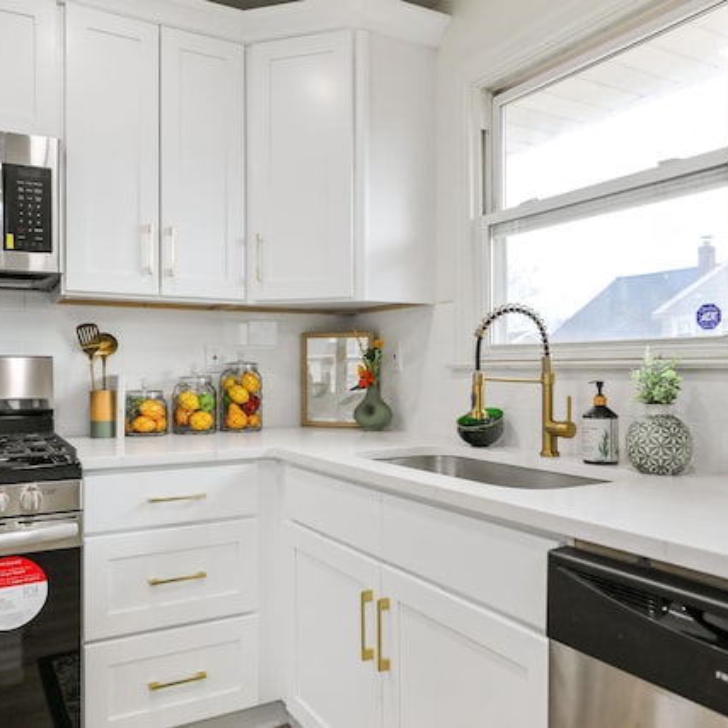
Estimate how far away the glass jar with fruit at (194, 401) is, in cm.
252.0
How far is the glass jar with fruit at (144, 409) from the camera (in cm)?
244.3
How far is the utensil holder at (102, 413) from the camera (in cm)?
235.2
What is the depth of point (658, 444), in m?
1.508
